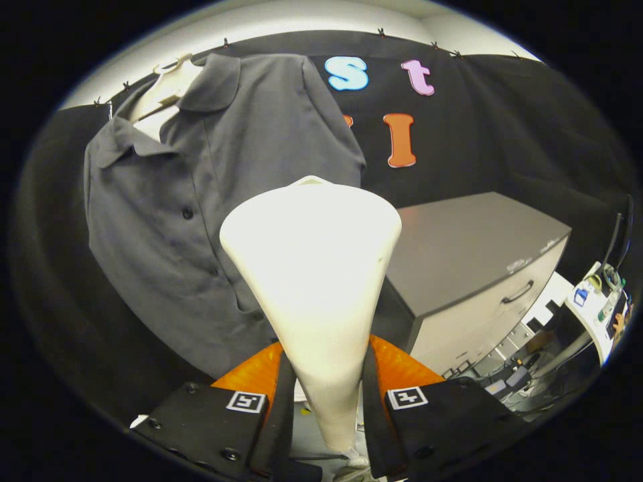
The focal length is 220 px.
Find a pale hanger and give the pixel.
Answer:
[164, 90]

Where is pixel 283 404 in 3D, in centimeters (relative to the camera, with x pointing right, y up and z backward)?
(-1.5, -7.2, -6.1)

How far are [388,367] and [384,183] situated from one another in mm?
1154

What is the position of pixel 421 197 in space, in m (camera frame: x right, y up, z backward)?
(0.588, 0.303, -1.181)

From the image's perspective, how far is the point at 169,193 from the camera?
0.240 metres

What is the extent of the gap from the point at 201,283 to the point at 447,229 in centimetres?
50.6

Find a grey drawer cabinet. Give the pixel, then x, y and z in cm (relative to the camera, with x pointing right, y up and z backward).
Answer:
[482,261], at (30.1, -4.0, -33.0)

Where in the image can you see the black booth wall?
(495, 134)

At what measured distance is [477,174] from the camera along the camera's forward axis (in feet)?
3.737

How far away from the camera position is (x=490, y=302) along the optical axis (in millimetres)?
294

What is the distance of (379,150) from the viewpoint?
3.337 ft

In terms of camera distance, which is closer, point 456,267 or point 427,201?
point 456,267

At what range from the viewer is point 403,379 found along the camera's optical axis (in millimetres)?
74

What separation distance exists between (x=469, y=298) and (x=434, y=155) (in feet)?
3.672

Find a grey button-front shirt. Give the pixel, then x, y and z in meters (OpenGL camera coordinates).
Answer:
[194,201], at (-0.168, 0.062, -0.253)

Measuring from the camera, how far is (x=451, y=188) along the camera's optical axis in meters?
1.170

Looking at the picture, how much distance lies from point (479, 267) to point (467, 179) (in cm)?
116.9

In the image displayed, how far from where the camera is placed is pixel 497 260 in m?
0.322

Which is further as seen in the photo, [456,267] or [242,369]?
[456,267]

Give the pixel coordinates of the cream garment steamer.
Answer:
(315, 268)

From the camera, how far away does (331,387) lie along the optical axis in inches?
3.85

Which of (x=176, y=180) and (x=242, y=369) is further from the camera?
(x=176, y=180)
